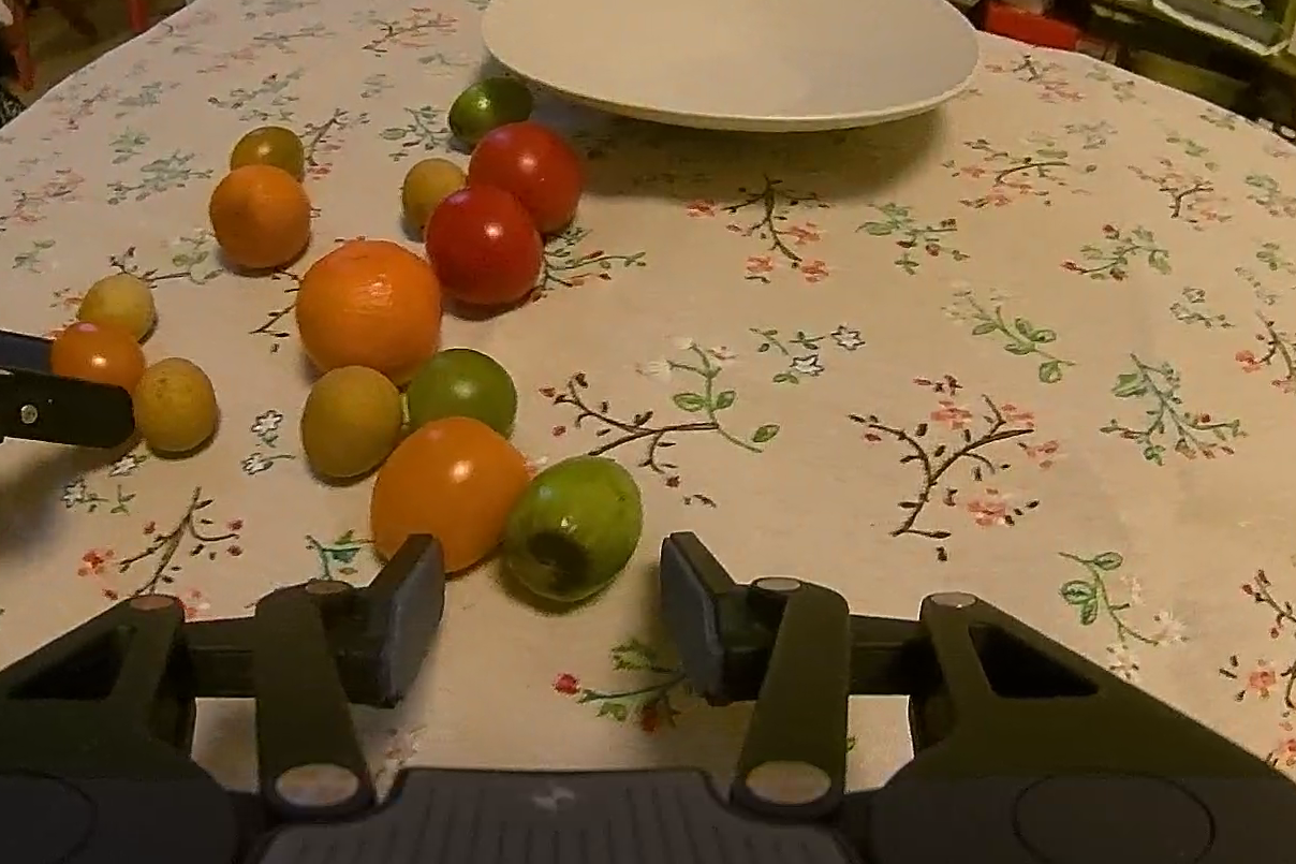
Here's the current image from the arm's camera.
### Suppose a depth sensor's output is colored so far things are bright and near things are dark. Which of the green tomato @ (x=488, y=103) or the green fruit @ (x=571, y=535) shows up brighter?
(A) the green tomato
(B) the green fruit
A

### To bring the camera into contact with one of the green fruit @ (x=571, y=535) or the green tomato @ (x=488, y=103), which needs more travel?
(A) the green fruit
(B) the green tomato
B

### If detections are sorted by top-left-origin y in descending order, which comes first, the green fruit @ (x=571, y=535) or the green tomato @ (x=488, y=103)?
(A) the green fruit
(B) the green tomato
A

